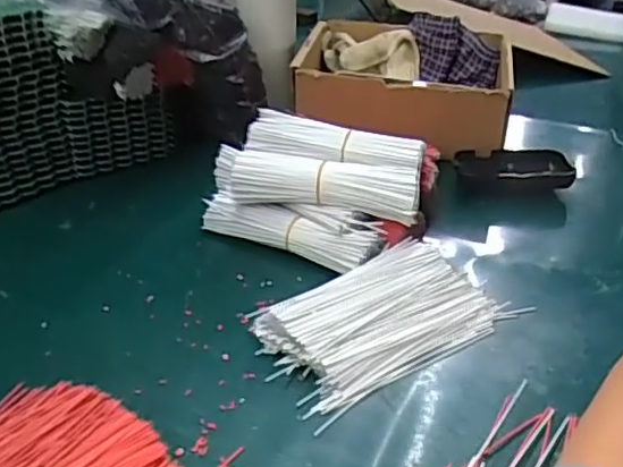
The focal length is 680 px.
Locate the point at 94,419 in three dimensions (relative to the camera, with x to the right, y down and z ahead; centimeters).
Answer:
(-11.6, 10.0, 37.6)

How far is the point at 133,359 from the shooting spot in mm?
440

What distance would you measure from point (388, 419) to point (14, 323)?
0.849 feet

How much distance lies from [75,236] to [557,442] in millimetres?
396

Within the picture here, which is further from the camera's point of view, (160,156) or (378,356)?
(160,156)

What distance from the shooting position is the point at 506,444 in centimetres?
38.6

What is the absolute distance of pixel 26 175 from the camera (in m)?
0.612

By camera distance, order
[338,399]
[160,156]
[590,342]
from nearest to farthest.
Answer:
[338,399] → [590,342] → [160,156]

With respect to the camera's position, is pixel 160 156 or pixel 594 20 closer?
pixel 160 156

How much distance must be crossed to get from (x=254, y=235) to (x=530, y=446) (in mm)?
271

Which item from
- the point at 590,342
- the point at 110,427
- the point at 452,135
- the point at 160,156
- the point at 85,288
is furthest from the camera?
the point at 452,135

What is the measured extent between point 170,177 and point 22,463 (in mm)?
345

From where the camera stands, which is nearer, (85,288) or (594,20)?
(85,288)

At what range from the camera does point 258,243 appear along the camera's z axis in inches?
22.44

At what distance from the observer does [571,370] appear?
43.5cm

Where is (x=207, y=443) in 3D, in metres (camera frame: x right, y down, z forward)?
(-0.058, 0.117, 0.386)

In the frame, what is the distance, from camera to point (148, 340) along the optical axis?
0.456 metres

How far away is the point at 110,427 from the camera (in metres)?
0.373

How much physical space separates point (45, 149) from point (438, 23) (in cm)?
41.3

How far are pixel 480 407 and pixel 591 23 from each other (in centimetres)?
94.8

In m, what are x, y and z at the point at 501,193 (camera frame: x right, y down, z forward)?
(0.171, -0.036, 0.607)

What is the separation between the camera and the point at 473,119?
722 millimetres

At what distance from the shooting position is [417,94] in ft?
2.198
